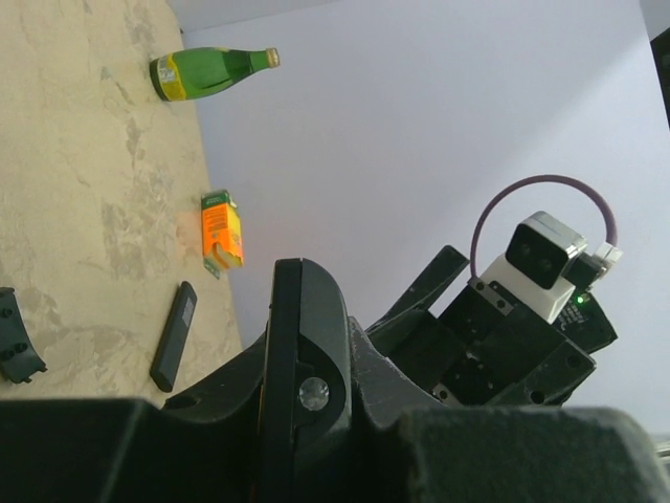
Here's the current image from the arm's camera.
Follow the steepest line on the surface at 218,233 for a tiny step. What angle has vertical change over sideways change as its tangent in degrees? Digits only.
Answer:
90
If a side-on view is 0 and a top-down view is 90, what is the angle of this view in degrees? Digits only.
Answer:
1
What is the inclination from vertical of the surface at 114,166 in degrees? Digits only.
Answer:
90
